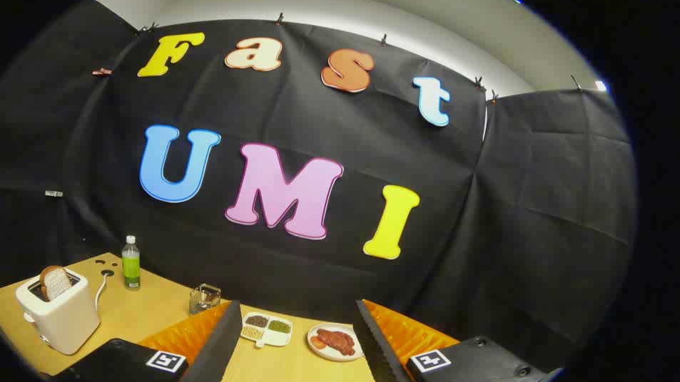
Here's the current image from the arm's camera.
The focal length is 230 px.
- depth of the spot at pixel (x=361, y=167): 78.7 centimetres
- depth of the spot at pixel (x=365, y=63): 80.7 centimetres
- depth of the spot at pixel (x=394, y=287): 80.2 centimetres
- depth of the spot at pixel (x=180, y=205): 66.9 centimetres
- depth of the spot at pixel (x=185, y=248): 66.5 centimetres
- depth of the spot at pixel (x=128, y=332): 26.9 centimetres
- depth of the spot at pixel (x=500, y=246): 68.1 centimetres
